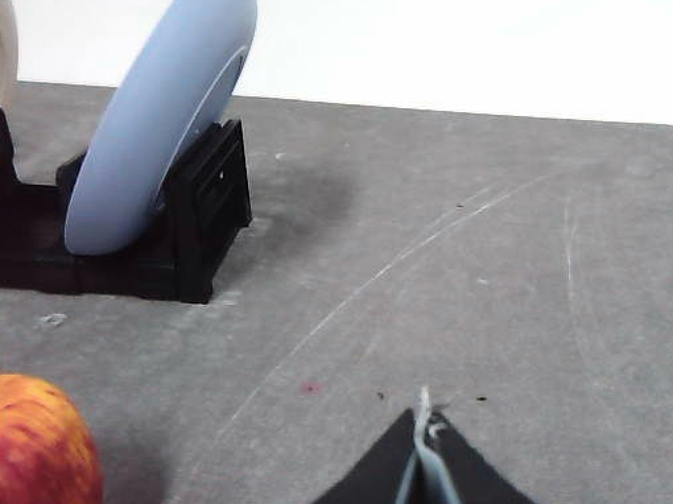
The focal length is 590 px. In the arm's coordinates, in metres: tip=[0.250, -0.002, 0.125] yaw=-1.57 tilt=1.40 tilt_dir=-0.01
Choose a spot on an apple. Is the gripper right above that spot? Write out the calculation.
Apple: at (45, 459)
Spot straight below the gripper: below the image
Offset right in the image ~ -0.115 m
Offset up in the image ~ 0.036 m
Image right, in the arm's axes = (cos(yaw), sin(yaw)) = (cos(-1.57), sin(-1.57)) = (0.001, -1.000)
Image up, in the arm's axes = (-sin(yaw), cos(yaw)) = (1.000, 0.001)
Move = offset right * image right + offset up * image up = -0.115 * (0.001, -1.000) + 0.036 * (1.000, 0.001) = (0.036, 0.115) m
Target = tip + move = (0.250, -0.002) + (0.036, 0.115) = (0.286, 0.113) m
Distance to move = sqrt(0.036**2 + 0.115**2) = 0.121 m
Lined up (within 0.02 m)? 0.121 >= 0.02, so no
